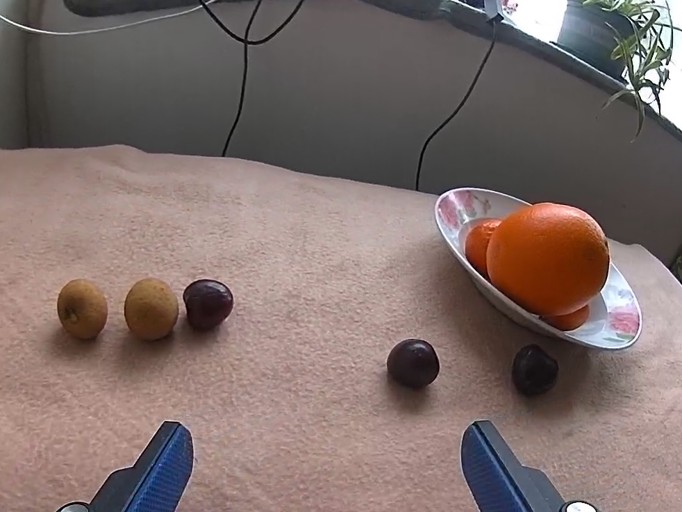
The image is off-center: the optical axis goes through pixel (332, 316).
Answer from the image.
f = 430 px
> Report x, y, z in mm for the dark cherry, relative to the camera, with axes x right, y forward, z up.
(-55, 193, 4)
